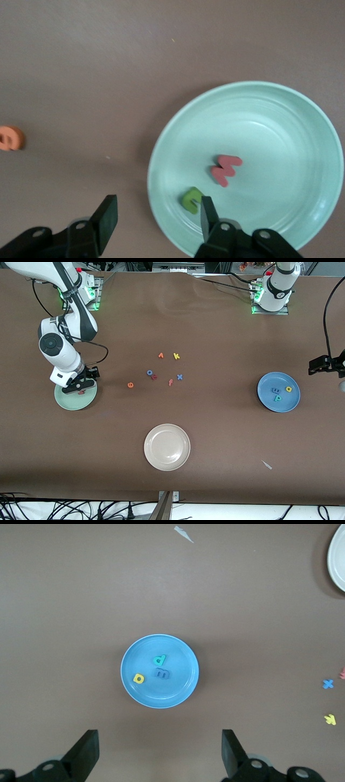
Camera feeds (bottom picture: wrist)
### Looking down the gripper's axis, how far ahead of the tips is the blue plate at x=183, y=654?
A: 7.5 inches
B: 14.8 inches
B: 14.8 inches

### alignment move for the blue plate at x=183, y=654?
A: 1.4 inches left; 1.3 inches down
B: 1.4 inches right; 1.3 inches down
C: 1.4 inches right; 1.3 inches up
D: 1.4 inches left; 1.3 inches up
C: 1.4 inches right; 1.3 inches up

